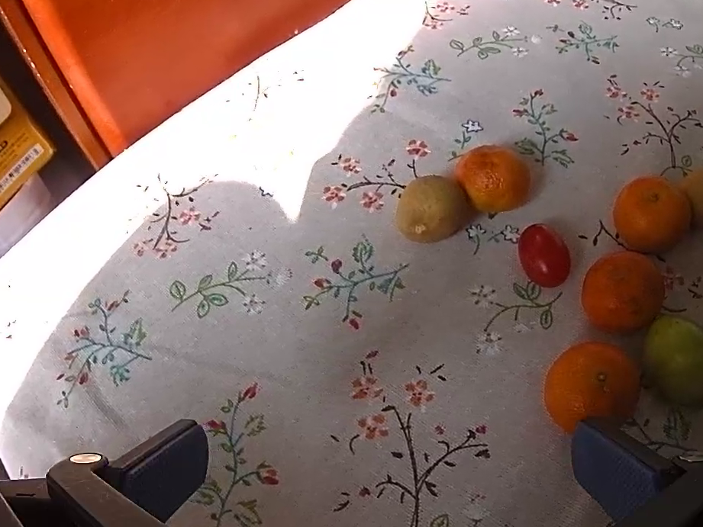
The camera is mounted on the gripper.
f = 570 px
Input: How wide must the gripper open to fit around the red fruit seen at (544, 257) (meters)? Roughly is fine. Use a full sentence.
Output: From the image, the width of the red fruit seen at (544, 257) is estimated at 0.02 m.
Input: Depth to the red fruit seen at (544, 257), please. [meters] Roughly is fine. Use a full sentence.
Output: Looking through the camera, the red fruit seen at (544, 257) is about 0.21 m away.
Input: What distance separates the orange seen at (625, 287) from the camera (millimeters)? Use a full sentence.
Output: The range from the camera to the orange seen at (625, 287) is 193 mm.
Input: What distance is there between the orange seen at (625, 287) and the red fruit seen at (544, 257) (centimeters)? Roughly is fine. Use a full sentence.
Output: Taking depth into account, the orange seen at (625, 287) and the red fruit seen at (544, 257) are 3 cm apart.
